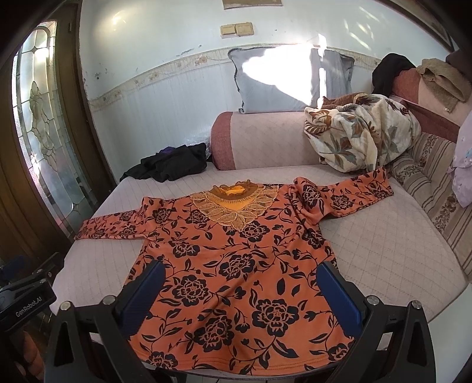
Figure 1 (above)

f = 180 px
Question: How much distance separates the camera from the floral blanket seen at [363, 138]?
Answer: approx. 503 millimetres

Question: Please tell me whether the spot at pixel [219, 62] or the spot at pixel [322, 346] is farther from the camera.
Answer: the spot at pixel [219, 62]

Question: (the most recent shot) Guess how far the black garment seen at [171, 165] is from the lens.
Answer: approx. 713 millimetres

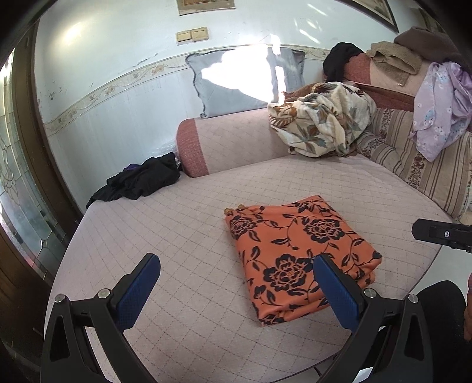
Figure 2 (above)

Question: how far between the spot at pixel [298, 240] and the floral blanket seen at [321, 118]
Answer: approx. 537 millimetres

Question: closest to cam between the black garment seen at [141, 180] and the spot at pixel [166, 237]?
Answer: the spot at pixel [166, 237]

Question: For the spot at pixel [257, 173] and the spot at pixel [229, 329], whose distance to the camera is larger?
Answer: the spot at pixel [257, 173]

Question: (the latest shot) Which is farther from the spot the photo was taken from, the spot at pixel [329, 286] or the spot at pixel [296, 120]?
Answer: the spot at pixel [296, 120]

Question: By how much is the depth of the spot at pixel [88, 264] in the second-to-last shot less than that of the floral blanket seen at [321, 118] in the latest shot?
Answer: 199 millimetres

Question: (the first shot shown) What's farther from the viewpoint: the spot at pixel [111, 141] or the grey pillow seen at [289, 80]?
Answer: the spot at pixel [111, 141]

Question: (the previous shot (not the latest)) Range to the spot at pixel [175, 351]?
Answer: approx. 214 millimetres

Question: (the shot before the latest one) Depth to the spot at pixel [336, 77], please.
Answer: approx. 632 millimetres

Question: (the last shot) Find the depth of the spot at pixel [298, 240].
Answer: approx. 310 millimetres

